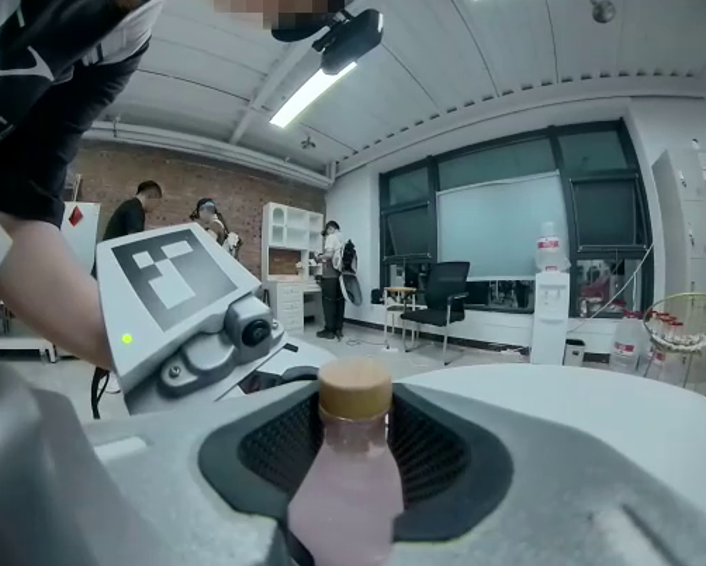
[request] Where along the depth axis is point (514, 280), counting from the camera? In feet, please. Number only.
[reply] 6.8
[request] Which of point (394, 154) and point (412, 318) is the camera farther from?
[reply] point (394, 154)
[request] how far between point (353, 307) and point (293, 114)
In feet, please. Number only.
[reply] 9.0
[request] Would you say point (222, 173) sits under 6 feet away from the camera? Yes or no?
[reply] no
